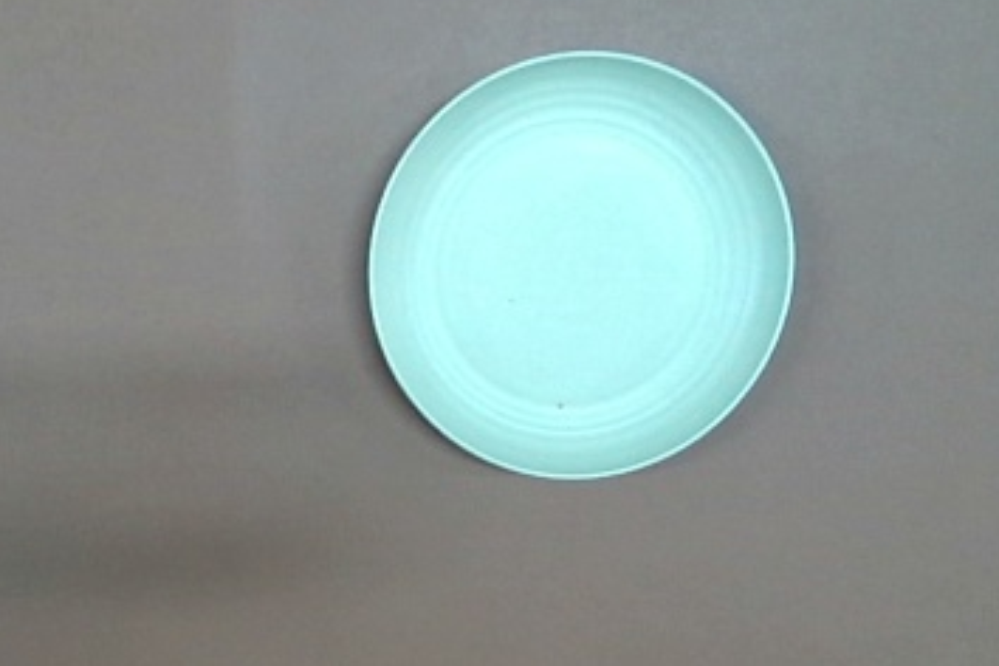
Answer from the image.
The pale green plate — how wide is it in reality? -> Around 0.223 m.
